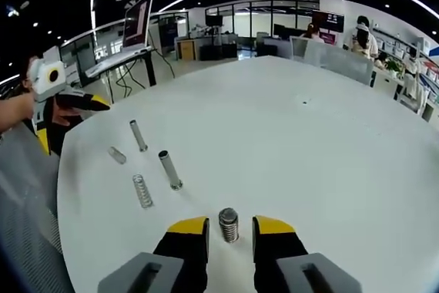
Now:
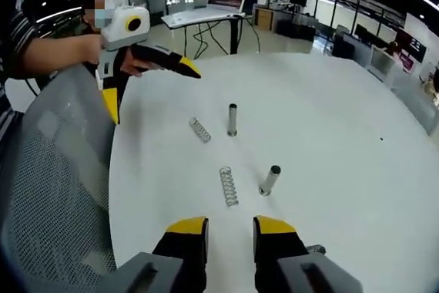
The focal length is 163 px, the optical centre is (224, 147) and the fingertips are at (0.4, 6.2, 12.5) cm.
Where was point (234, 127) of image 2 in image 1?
[142, 142]
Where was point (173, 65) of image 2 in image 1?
[88, 105]
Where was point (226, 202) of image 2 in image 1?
[142, 206]
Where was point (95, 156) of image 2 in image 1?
[45, 206]
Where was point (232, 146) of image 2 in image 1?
[144, 159]
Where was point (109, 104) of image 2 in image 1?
[43, 142]
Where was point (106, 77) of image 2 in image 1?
[39, 122]
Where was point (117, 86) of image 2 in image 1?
[46, 127]
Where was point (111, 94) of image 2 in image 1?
[42, 134]
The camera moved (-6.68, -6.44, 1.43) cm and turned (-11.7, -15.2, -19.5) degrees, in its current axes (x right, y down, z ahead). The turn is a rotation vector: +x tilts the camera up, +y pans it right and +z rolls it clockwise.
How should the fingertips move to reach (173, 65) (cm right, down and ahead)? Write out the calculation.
In image 1: (88, 105)
Lens distortion: too large to triangulate
Estimated depth ≈ 23.5 cm
Right of the camera ≈ -8.4 cm
Down from the camera ≈ -13.4 cm
From the fingertips = (right, down, depth) − fingertips = (-8.4, -13.4, 23.5) − (0.4, 6.2, 12.5) = (-8.8, -19.6, 11.0) cm
Would the fingertips close on that exact spot? no
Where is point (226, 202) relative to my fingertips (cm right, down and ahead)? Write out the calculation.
In image 1: (142, 206)
Lens distortion: large, but it mostly cancels out here
Corrected for the turn = (142, 206) rotated by (11.7, 15.2, 19.5) degrees = (185, 148)
Shift in y = 148 − 202 = -54 px
Pixels from centre = 148 − 147 = 1 px
Depth = (focal length × move down − pixels from centre × move ahead) / shift = (163 × (-6.44) − 1 × 1.43) / (-54) = (-1049.72 − 1.43) / (-54) = -1051.15 / (-54) = 19.5 cm
Right of the camera ≈ 0.2 cm
Down from the camera ≈ 6.9 cm
From the fingertips = (right, down, depth) − fingertips = (0.2, 6.9, 19.5) − (0.4, 6.2, 12.5) = (-0.2, 0.7, 7.0) cm
Would the fingertips close on that exact spot? no
